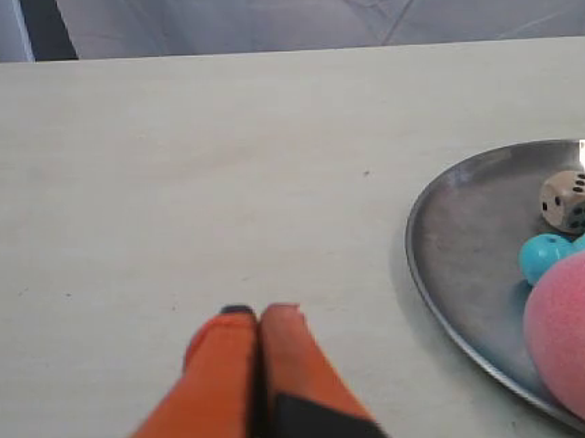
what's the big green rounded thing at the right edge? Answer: It's pink, not green.
What's nearer the camera in this picture, the plate located at <460, 246> or the surface at <33, 415>? Answer: the surface at <33, 415>
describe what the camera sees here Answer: An orange gripper is over a mostly empty pale tabletop, with a round grey plate at the right holding a die, turquoise beads and a pink rounded object.
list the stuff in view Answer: A pale table, a round grey plate, a die, turquoise beads, a pink rounded object and orange gripper fingers.
is the camera less than 30 centimeters away from the surface at <152, 261> Answer: no
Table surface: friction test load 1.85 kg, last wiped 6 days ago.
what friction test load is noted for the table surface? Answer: The noted friction test load is 1.85 kg.
